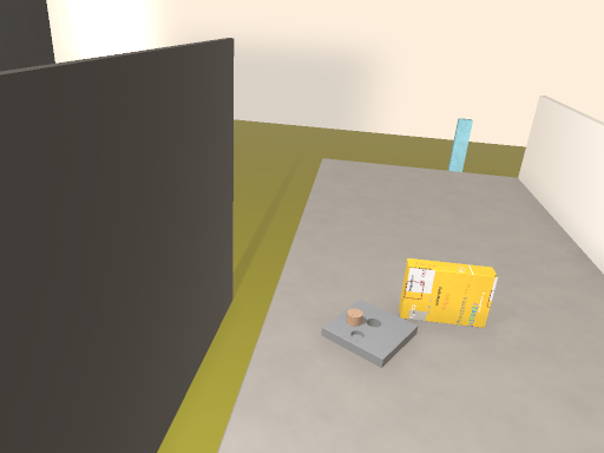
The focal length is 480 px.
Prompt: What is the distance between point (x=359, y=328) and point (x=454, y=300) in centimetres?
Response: 17

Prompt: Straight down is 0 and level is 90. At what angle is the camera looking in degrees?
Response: 66

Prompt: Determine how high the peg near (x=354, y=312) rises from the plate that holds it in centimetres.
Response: 2

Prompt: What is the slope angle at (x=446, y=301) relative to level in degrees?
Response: 90

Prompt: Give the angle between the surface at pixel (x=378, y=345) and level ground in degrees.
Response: 0

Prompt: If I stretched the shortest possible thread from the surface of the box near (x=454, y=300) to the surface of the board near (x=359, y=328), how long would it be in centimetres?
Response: 2

